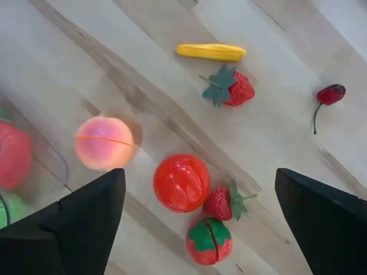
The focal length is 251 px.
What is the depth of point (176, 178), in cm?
22.6
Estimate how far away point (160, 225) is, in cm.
27.1
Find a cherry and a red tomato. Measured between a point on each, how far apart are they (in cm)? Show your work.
Cherry: pixel (330, 95), depth ≈ 23.5 cm
Red tomato: pixel (181, 182), depth ≈ 22.5 cm
Offset in the image plane ≈ 16.2 cm
Depth offset = 23.5 − 22.5 = 1.0 cm
Total distance = √(offset in the image plane² + depth offset²) = √(16.2² + 1.0²) = 16.2 cm
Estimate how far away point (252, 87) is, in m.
0.235
